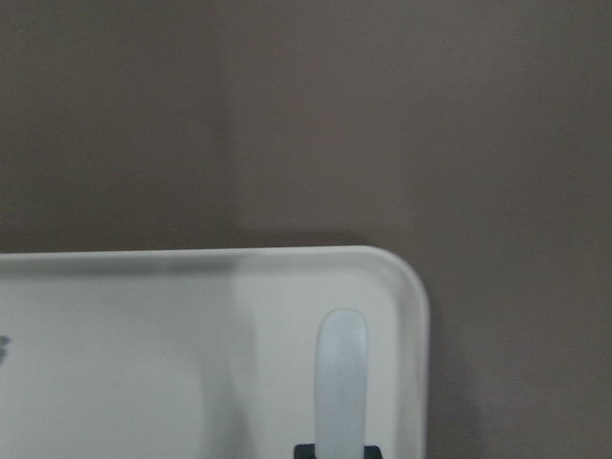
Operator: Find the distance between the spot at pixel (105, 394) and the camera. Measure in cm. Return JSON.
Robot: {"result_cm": 19.9}
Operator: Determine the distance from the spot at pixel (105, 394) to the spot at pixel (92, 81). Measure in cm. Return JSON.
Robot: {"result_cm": 14.1}
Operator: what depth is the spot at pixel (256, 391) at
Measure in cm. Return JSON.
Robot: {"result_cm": 20.6}
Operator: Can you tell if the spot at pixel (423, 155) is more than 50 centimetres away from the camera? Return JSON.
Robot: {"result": false}
